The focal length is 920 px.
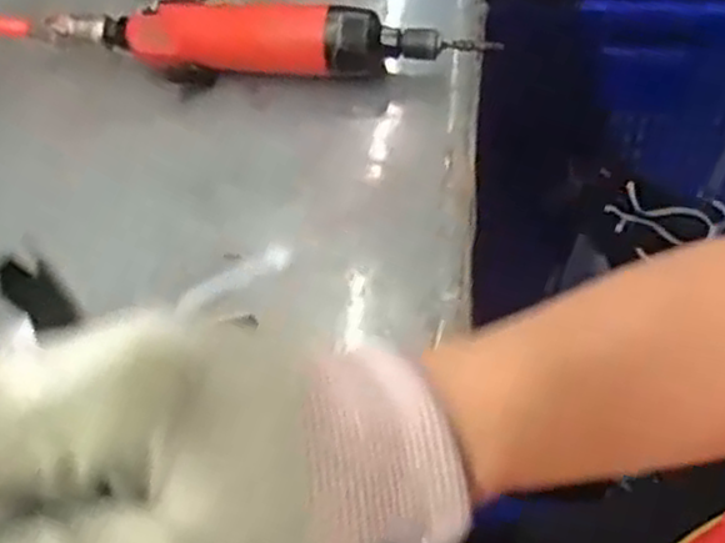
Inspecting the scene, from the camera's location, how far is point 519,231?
1.288 m

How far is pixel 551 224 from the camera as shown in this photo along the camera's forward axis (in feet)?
4.235

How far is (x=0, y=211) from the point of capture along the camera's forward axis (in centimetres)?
55.8

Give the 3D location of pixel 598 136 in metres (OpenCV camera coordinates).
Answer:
(0.316, -0.181, 1.215)

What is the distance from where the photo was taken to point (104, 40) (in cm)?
56.4

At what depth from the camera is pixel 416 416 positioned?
0.801 ft

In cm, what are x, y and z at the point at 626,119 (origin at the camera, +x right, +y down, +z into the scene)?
(34.6, -20.0, 118.4)

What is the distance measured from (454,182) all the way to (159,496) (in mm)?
330

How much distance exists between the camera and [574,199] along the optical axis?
1.275 m

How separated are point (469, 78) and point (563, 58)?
650mm

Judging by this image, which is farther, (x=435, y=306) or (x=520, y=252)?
(x=520, y=252)

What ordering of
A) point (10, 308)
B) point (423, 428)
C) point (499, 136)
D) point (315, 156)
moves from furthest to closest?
point (499, 136) → point (315, 156) → point (10, 308) → point (423, 428)

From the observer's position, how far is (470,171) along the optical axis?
519 mm

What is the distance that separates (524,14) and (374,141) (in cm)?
65.4

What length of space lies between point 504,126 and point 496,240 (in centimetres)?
16.3

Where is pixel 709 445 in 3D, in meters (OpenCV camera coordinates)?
(0.132, 0.066, 0.344)

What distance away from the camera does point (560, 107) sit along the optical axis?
119.7 cm

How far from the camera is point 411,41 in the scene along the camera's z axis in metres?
0.532

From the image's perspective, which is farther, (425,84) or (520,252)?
(520,252)

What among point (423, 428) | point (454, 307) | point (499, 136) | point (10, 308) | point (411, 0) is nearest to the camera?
point (423, 428)

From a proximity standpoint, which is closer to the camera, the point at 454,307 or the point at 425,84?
the point at 454,307

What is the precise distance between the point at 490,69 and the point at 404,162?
0.695 meters

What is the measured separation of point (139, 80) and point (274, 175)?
107 millimetres
